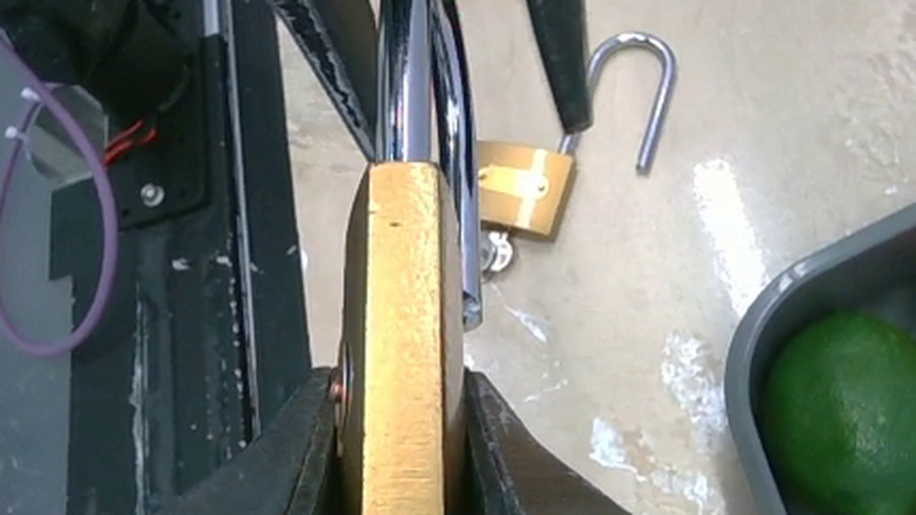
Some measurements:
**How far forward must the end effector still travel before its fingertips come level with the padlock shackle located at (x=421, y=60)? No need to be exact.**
I'd say 2 cm.

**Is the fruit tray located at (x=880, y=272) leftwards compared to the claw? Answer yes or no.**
No

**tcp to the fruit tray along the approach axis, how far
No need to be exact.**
14 cm.

